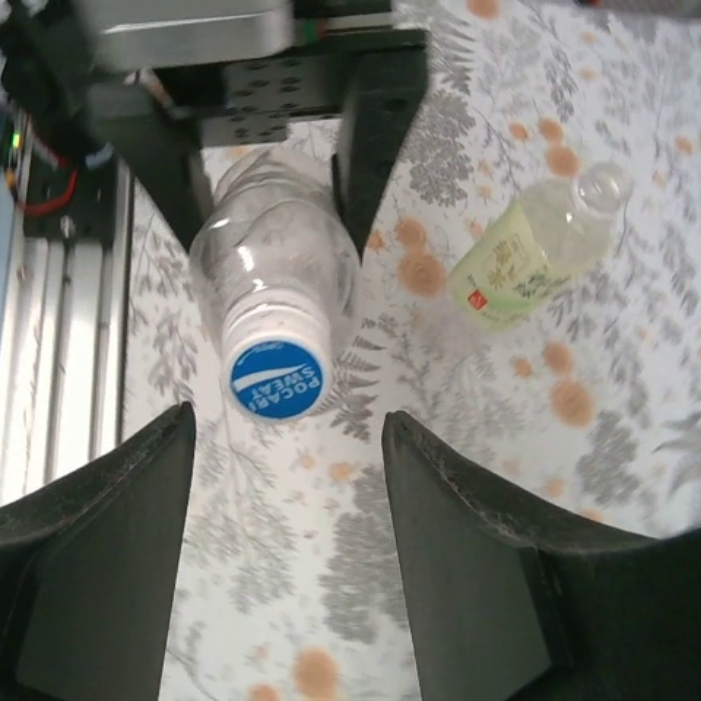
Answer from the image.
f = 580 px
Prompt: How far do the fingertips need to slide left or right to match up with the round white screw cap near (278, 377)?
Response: left 0.3 cm

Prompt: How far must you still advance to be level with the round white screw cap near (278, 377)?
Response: 0.9 cm

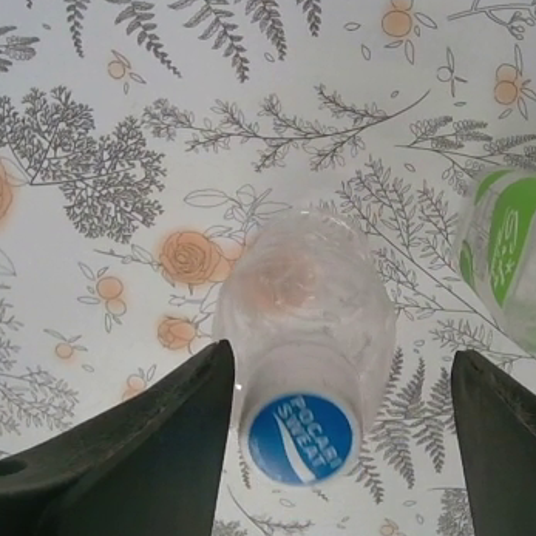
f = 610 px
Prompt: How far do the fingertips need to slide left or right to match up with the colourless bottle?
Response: left 1.9 cm

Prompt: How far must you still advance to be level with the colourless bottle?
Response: 10.3 cm

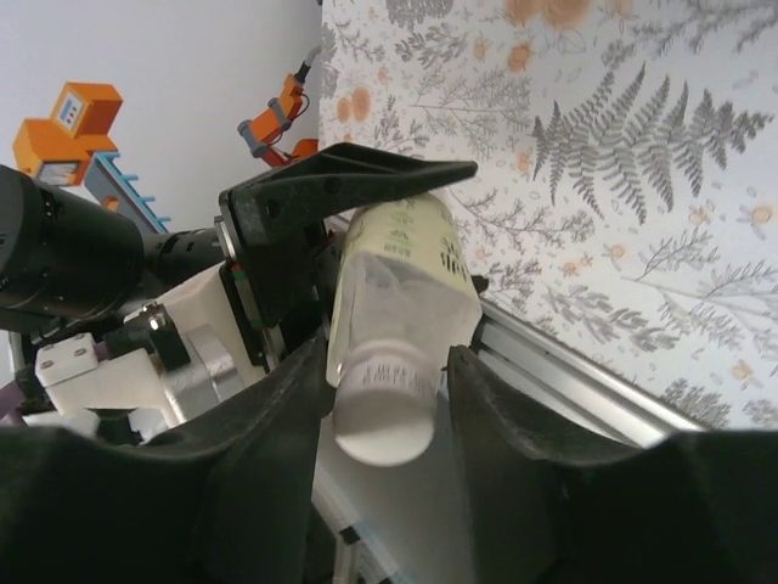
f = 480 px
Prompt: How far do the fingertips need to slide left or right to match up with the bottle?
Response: right 0.6 cm

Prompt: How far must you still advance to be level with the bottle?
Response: 2.1 cm

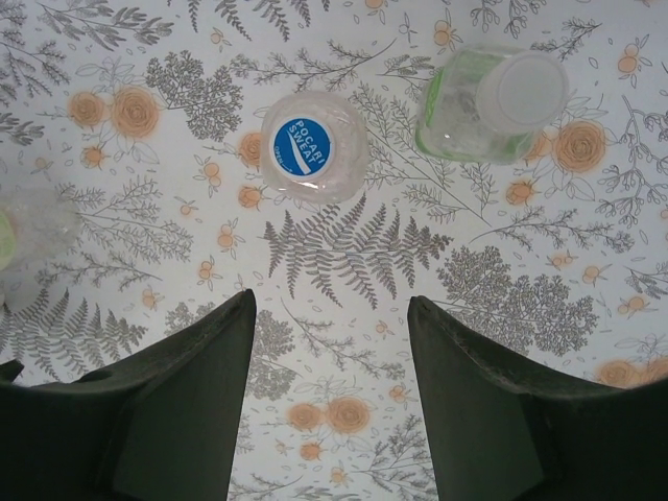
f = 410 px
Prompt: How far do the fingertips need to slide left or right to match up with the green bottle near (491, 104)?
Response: right 6.7 cm

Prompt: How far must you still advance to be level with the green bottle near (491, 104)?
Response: 7.6 cm

